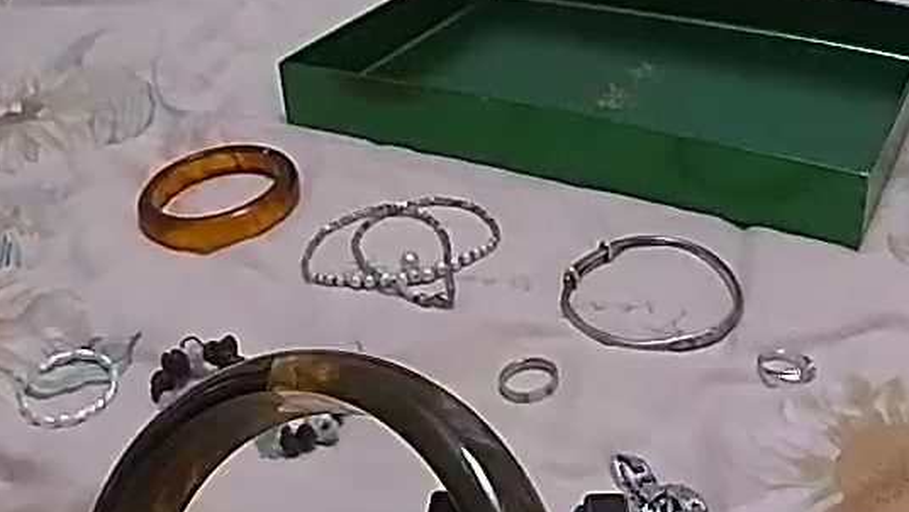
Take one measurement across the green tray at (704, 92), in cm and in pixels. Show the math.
Physical size ≈ 30.9 cm
Edge pixels: (355, 19), (904, 131)
Size in the image = √((904 - 355)² + (131 - 19)²) = 560 px
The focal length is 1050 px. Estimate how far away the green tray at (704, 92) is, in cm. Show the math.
Distance from the camera = focal length × physical size / size in the image = 1050 × 30.9 / 560 = 57.9 cm
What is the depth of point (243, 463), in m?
0.328
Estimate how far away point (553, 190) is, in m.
0.468
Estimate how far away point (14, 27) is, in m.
0.701
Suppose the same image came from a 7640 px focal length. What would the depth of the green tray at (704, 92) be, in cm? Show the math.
Distance from the camera = focal length × physical size / size in the image = 7640 × 30.9 / 560 = 421.6 cm
